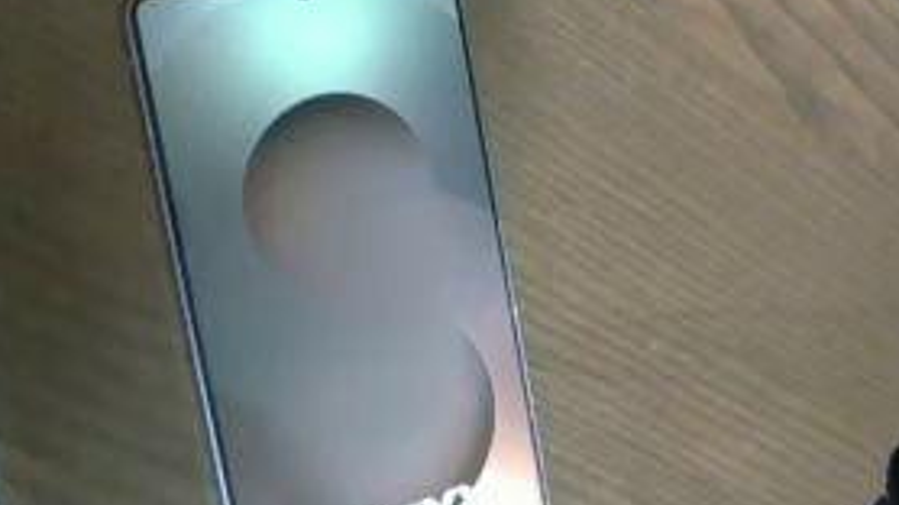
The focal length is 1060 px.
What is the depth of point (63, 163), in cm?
21.6
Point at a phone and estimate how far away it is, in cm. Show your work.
Pixel: (308, 95)
Edges: (191, 354), (513, 298)
Apparent size = sqrt((513 - 191)^2 + (354 - 298)^2) = 327 px
Physical size ≈ 7.7 cm
Distance = focal length * physical size / apparent size = 1060 * 7.7 / 327 = 25.0 cm
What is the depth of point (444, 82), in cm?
24.6
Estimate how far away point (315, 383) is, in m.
0.232
